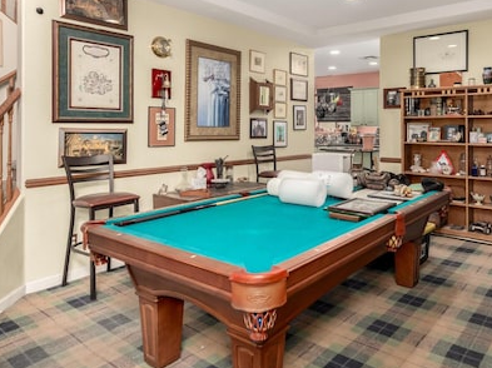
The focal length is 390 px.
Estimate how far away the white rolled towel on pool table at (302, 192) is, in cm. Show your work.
Edges: (278, 188), (326, 194)
Actual size ≈ 33.5 cm
Apparent size = √((326 − 278)² + (194 − 188)²) = 48 px
Depth = focal length × actual size ÷ apparent size = 390 × 33.5 ÷ 48 = 272.2 cm
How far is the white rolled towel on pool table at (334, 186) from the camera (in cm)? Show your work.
Edges: (311, 174), (352, 177)
Actual size ≈ 31.0 cm
Apparent size = √((352 − 311)² + (177 − 174)²) = 41 px
Depth = focal length × actual size ÷ apparent size = 390 × 31.0 ÷ 41 = 294.9 cm
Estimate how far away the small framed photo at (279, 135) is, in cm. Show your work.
Edges: (280, 119), (280, 147)
Actual size ≈ 40.1 cm
Apparent size = 147 − 119 = 28 px
Depth = focal length × actual size ÷ apparent size = 390 × 40.1 ÷ 28 = 558.5 cm
